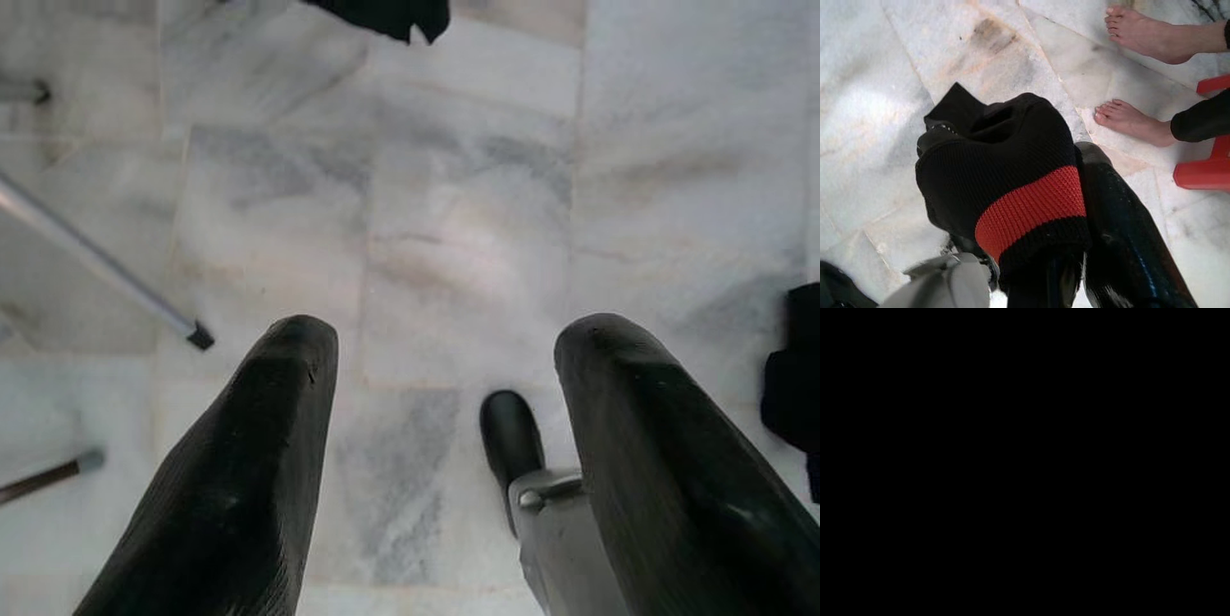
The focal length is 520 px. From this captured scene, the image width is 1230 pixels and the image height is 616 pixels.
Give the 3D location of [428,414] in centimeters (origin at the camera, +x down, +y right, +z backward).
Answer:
(13.6, 1.9, -66.4)

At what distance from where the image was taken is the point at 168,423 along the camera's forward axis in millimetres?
662

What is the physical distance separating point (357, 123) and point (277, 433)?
70.9cm

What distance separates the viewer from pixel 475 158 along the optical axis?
710 mm

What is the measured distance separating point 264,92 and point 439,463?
0.553 meters

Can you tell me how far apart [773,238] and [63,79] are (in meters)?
1.022

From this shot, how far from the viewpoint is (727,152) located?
71.6cm

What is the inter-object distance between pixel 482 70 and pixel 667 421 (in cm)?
74.8

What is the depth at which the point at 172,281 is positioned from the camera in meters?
0.685

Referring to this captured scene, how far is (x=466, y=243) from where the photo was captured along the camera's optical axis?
695mm

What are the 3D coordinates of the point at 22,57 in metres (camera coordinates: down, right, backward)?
(-0.368, -0.577, -0.768)

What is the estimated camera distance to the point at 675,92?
727 mm

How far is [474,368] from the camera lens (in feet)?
2.208

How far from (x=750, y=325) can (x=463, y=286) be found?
38.2 cm

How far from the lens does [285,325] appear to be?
0.088 meters

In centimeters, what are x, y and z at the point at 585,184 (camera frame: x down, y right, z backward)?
(-16.5, 23.4, -70.7)

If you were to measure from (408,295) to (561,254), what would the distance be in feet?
0.692

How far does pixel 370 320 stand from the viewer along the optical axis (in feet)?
2.234

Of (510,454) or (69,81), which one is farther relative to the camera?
(69,81)
